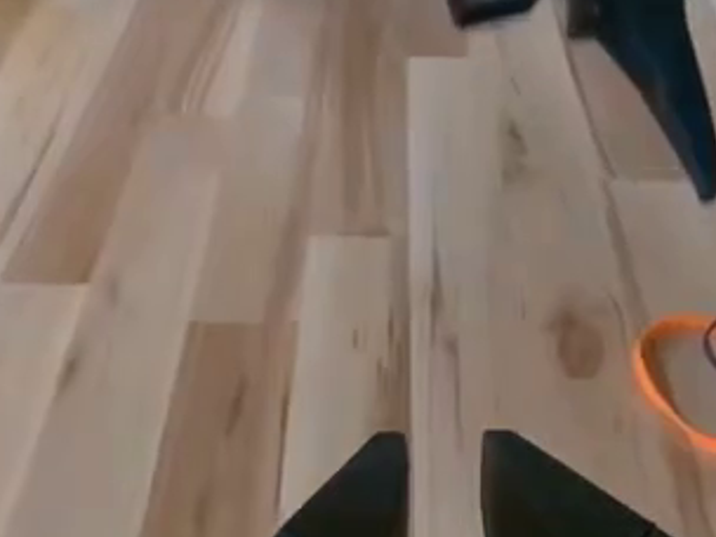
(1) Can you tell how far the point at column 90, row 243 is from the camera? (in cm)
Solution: 33.4 cm from the camera.
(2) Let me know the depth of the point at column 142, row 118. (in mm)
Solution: 396 mm or so.
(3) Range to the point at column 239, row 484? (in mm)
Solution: I'd estimate 253 mm.
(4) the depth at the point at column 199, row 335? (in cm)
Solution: 29.8 cm, roughly.
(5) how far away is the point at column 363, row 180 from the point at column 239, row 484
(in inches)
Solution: approx 6.4 in
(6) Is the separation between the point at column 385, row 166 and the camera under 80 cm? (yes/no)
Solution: Yes
